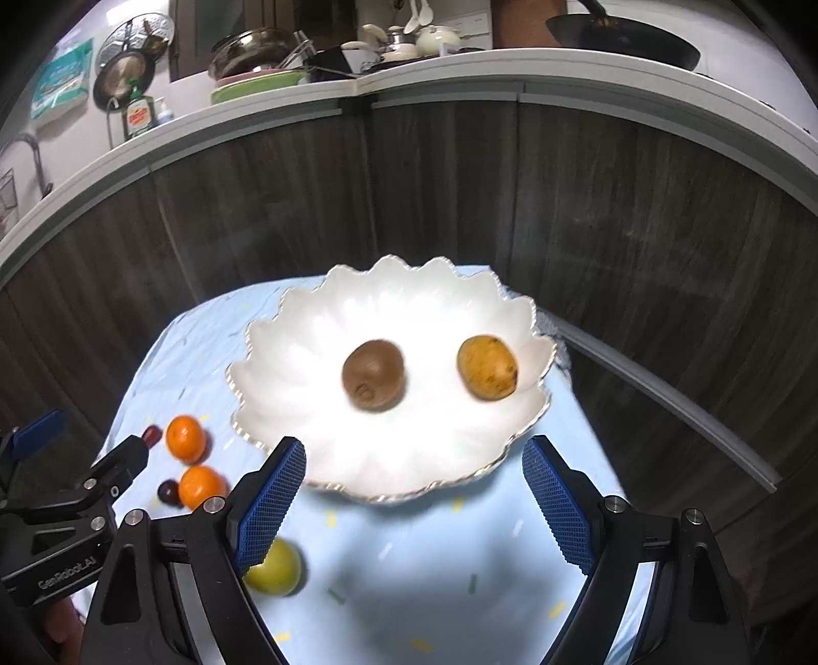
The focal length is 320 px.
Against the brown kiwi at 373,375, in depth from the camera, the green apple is closer.
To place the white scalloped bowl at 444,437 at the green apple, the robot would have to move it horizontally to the left in the image.
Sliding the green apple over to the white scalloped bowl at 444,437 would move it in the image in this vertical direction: up.
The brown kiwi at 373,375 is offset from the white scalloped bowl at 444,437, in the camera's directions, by 59 millimeters to the left, 53 millimeters up and 0 millimeters forward.
